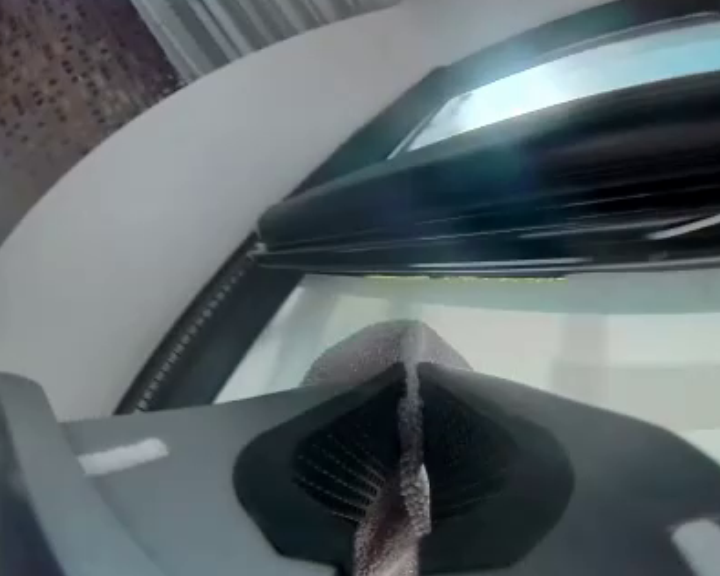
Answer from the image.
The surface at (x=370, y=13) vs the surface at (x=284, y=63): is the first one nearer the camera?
No
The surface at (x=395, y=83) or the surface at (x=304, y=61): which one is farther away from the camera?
The surface at (x=395, y=83)
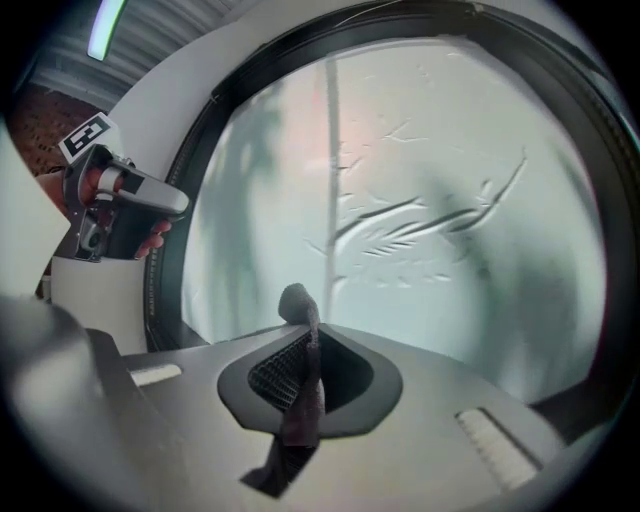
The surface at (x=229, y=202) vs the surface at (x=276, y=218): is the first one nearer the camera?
No
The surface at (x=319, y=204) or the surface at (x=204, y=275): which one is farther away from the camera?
The surface at (x=204, y=275)
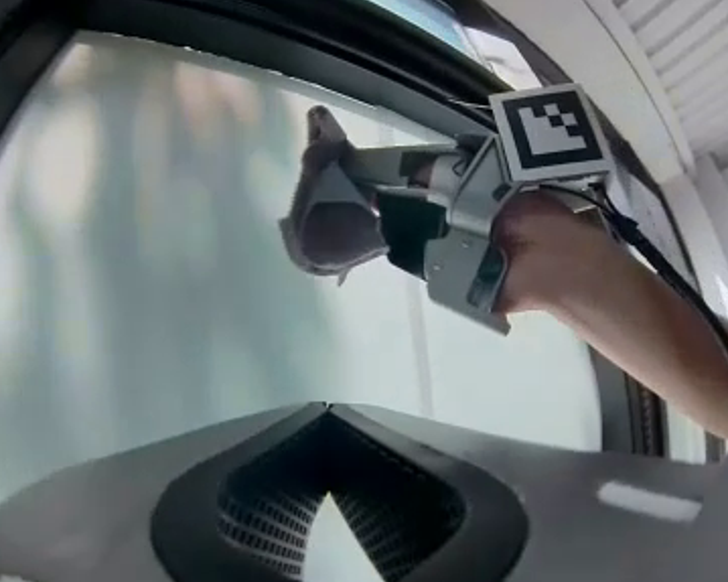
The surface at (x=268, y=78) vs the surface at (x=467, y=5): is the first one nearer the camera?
Yes
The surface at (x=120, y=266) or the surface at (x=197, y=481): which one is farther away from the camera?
The surface at (x=120, y=266)
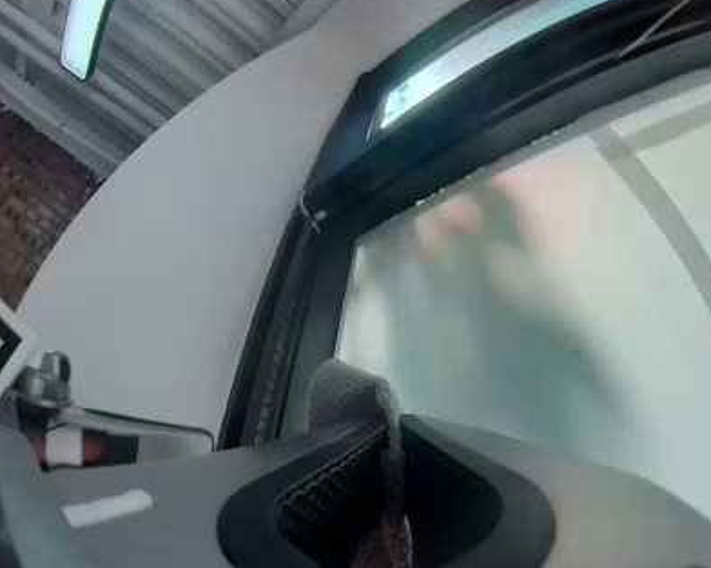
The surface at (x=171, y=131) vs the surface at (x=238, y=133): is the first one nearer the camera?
Yes
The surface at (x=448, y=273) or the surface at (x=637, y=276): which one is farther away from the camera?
The surface at (x=448, y=273)
